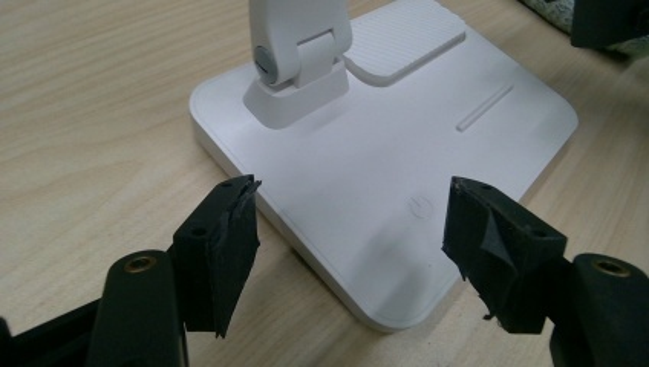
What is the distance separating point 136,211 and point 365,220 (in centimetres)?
8.3

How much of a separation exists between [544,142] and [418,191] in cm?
7.9

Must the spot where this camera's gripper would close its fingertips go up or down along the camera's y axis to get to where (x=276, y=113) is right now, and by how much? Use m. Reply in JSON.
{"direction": "up", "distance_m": 0.034}

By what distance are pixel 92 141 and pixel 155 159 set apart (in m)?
0.026

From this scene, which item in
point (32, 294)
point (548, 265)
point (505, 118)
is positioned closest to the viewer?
point (548, 265)

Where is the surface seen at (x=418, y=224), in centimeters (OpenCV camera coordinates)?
(3.5, 1.5, 12.2)

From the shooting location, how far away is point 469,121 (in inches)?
6.13

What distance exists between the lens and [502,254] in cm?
7.1

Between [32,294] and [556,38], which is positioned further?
[556,38]

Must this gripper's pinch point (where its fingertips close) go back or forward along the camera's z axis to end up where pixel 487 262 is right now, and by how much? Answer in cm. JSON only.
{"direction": "back", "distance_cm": 3.7}

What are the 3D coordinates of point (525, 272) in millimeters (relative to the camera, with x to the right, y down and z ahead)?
(40, 18, 65)

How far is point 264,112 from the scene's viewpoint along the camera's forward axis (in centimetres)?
12.9

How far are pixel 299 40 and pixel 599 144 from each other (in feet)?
0.592

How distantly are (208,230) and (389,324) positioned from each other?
0.067 metres

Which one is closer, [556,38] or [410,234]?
[410,234]

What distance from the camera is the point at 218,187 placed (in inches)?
3.31

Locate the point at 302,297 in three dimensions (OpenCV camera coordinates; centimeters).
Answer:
(-0.8, 3.9, 11.4)

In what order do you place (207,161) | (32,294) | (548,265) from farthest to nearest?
(207,161)
(32,294)
(548,265)

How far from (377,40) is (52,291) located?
0.545 feet

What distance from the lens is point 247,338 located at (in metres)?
0.104

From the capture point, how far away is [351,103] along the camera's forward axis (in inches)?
5.78

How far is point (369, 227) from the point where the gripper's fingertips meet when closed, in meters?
0.011

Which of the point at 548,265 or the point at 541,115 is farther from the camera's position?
the point at 541,115

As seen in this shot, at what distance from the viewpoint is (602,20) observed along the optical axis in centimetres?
13.9

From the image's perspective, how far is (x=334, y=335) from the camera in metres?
0.109

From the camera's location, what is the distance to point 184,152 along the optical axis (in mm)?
137

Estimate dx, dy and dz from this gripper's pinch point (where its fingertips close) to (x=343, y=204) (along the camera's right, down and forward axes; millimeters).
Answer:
(-3, 0, 7)
